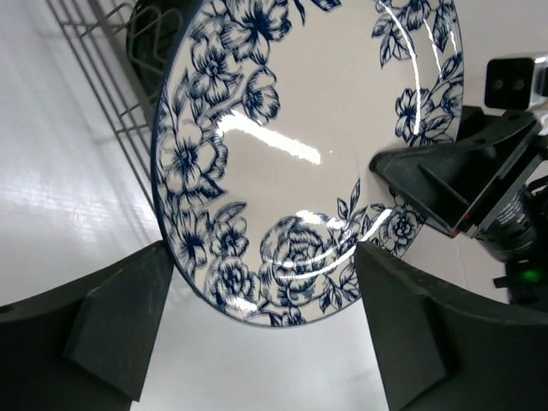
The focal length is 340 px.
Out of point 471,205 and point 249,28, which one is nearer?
point 249,28

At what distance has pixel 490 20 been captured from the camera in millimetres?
661

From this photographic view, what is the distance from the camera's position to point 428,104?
22.7 cm

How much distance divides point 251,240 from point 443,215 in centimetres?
14.8

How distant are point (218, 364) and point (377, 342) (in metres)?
0.314

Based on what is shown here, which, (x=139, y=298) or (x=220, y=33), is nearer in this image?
(x=139, y=298)

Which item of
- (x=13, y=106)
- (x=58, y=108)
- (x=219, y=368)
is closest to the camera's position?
(x=13, y=106)

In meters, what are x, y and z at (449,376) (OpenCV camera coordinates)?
(0.037, 0.035, 0.071)

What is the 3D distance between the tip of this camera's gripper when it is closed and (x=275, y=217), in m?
0.045

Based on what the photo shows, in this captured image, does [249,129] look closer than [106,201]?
Yes

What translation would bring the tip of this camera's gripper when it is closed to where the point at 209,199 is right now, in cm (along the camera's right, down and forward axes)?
(-2.6, -2.1, 0.8)

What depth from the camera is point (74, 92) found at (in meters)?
0.326

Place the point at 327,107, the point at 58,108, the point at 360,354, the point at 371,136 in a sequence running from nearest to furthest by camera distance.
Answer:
1. the point at 327,107
2. the point at 371,136
3. the point at 58,108
4. the point at 360,354

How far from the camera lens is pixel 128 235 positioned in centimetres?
33.8

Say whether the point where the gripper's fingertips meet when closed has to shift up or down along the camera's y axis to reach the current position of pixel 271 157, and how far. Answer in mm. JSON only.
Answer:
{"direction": "up", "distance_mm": 44}

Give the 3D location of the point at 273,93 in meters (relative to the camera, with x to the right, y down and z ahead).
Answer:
(-0.001, -0.058, 0.168)

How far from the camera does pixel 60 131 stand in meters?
0.308

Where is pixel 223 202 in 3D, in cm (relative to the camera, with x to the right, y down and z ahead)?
(-2.6, -0.4, 16.6)

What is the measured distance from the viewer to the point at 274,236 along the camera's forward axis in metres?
0.195

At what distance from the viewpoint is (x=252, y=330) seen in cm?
44.0

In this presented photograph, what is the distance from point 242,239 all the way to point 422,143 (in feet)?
0.485

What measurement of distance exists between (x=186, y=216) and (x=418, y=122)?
0.567ft

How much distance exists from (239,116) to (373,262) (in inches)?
3.56

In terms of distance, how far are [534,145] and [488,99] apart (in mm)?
71

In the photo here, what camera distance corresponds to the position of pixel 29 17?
1.015ft

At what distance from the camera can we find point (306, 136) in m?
0.193

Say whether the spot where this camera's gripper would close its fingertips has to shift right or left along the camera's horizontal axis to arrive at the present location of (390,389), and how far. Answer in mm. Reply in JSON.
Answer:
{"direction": "right", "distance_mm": 43}
